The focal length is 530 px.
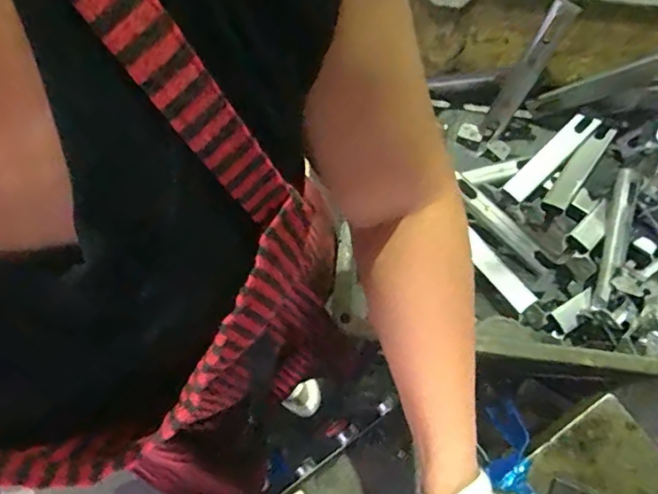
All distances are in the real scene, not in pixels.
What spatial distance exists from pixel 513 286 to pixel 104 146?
0.52 metres

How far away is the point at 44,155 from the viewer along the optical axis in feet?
0.55

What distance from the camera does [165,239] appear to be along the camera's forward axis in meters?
0.21

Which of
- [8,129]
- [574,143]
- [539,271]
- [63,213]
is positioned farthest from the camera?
[574,143]

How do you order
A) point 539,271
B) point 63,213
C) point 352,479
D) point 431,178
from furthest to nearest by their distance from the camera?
point 539,271 → point 352,479 → point 431,178 → point 63,213

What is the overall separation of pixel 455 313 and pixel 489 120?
42.8cm

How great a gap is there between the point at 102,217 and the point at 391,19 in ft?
0.49

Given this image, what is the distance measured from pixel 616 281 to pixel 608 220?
0.07 metres

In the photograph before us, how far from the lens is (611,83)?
25.83 inches

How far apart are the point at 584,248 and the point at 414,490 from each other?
12.93 inches

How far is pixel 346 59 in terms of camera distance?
0.25m

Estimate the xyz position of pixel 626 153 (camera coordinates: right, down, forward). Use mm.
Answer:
(369, -111, 674)

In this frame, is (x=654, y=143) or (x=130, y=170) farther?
(x=654, y=143)

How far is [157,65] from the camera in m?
0.17

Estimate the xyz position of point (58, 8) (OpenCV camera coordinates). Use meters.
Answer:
(-0.072, -0.062, 0.154)

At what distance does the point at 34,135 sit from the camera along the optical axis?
0.16 meters

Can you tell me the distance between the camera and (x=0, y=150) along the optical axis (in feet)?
0.52

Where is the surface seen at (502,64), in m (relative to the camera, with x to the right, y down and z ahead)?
(0.208, -0.214, 0.668)

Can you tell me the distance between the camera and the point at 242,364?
16.73 inches

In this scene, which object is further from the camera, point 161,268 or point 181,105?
point 161,268

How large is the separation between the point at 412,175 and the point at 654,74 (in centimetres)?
48.7

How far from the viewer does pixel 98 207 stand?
188mm
